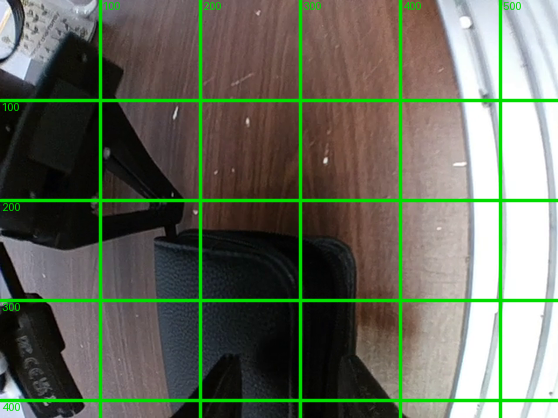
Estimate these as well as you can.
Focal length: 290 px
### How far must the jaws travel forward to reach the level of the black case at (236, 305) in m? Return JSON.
{"value_m": 0.026}

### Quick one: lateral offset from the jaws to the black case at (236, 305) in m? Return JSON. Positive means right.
{"right_m": -0.022}

